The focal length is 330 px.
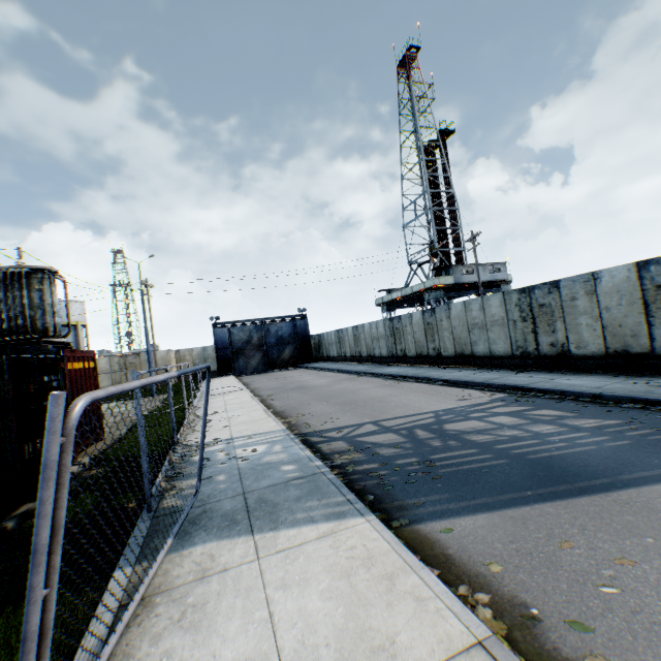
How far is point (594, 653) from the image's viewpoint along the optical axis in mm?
2357

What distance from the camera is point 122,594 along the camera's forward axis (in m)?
3.34

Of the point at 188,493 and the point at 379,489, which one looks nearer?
the point at 379,489

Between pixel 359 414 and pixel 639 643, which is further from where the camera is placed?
pixel 359 414

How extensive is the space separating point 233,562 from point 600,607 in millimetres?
3402

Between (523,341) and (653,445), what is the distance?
892 cm

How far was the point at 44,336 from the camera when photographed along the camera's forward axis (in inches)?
484

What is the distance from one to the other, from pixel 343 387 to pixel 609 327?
11.0m

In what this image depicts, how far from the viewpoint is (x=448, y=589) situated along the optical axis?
2.85 meters

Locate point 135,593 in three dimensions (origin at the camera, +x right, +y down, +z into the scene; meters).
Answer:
(-1.80, 2.43, 3.05)

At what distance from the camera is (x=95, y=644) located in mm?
2762

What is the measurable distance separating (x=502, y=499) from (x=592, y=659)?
227 cm

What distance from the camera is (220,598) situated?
310 cm

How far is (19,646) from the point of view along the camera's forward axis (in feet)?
8.86

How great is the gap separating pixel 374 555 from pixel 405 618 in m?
0.82

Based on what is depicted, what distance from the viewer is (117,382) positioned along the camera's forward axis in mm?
30828

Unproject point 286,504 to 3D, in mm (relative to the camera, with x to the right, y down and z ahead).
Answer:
(-636, 2520, 4785)

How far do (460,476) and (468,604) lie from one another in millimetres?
2624

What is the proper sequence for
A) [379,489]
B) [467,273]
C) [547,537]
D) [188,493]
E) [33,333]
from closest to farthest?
[547,537] → [379,489] → [188,493] → [33,333] → [467,273]

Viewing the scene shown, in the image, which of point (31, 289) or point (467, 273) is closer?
point (31, 289)

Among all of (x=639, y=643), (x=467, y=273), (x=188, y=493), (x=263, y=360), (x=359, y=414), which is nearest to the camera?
(x=639, y=643)

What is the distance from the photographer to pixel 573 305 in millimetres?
11836

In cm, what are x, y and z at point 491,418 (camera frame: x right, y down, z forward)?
(404, 222, 830)
